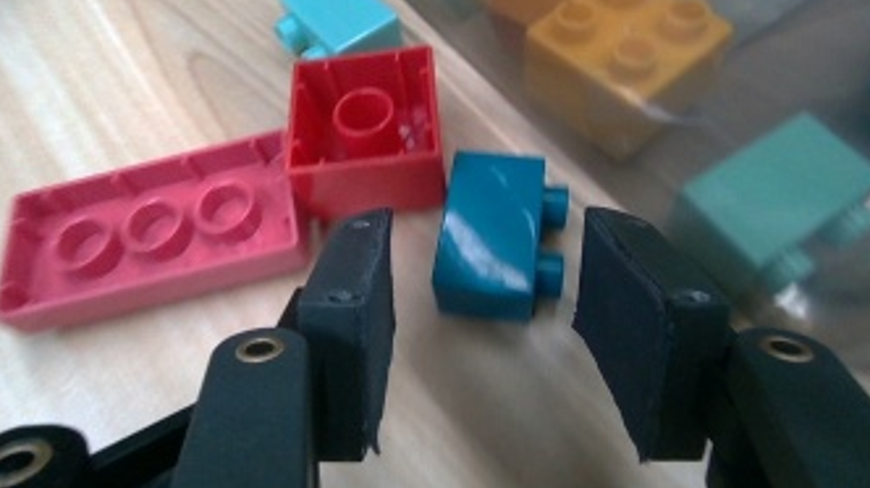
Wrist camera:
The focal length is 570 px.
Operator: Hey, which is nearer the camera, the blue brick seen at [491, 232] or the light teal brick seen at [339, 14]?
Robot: The blue brick.
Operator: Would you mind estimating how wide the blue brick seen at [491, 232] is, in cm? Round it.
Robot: 2 cm.
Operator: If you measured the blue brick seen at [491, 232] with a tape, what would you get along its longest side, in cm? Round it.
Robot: 3 cm.
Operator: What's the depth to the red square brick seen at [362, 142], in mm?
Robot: 119 mm.
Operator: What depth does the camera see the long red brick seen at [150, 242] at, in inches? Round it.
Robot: 5 in.
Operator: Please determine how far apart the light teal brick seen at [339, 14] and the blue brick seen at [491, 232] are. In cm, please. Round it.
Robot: 8 cm.
